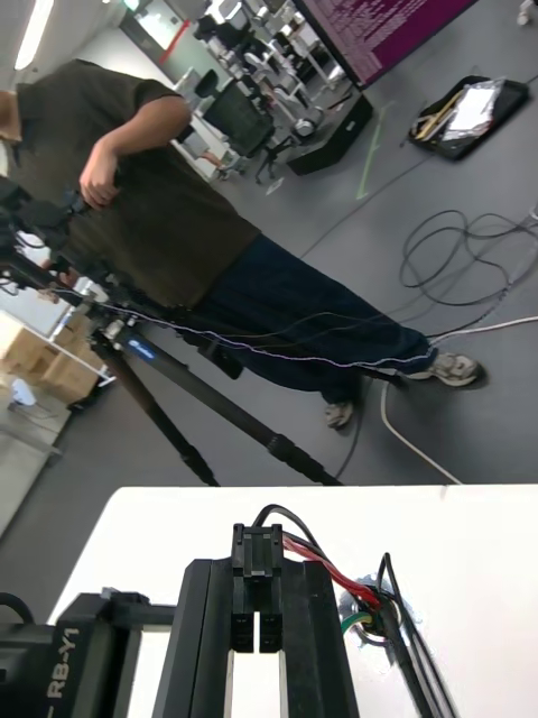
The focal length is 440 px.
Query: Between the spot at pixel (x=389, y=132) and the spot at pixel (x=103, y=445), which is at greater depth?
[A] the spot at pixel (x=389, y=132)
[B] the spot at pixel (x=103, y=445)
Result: [B]
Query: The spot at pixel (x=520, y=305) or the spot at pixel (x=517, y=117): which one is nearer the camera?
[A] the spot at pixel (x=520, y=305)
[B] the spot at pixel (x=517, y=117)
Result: [A]
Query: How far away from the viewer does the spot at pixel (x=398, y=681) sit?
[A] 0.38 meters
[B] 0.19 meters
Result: [A]
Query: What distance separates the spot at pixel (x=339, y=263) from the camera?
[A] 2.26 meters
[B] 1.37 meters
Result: [A]
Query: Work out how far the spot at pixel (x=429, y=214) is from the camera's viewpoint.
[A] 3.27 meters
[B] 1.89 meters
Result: [B]
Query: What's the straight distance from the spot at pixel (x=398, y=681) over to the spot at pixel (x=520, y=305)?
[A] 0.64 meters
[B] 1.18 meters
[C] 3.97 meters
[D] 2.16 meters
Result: [B]
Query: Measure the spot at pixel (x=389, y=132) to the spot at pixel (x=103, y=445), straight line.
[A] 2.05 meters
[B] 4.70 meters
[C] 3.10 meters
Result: [C]
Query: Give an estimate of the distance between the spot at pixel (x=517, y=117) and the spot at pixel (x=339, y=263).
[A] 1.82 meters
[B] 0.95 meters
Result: [B]
